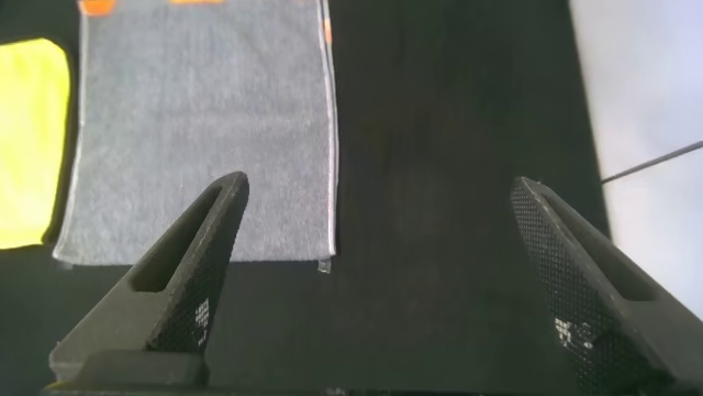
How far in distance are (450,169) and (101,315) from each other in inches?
14.02

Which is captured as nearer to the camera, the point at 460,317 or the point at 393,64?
the point at 460,317

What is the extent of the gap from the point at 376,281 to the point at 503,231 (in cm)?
14.1

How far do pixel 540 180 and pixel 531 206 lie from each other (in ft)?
0.980

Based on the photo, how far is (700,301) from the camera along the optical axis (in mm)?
272

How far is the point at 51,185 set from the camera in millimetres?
440

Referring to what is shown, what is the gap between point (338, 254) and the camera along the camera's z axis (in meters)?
0.383

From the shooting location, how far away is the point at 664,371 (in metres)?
0.063

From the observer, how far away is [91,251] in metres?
0.417

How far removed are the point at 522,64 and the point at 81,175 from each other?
0.537 m

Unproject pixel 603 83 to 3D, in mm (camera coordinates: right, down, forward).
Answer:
(256, -119, 355)

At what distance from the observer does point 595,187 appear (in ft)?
1.196

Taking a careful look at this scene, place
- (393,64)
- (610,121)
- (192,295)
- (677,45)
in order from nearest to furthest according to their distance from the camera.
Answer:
(192,295), (677,45), (610,121), (393,64)

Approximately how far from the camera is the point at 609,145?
356 millimetres

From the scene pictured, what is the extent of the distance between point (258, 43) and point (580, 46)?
14.39 inches

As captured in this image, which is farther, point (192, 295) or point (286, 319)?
point (286, 319)

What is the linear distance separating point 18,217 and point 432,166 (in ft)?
1.668

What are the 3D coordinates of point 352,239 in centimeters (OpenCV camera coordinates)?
(0.3, 4.0, 38.5)

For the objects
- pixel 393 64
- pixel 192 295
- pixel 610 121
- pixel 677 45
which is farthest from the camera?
pixel 393 64

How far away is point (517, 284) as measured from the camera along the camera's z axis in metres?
0.356

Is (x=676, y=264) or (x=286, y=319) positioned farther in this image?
(x=286, y=319)

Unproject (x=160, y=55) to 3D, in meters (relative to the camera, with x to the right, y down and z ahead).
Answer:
(-0.236, -0.183, 0.443)

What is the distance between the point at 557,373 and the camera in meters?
0.338
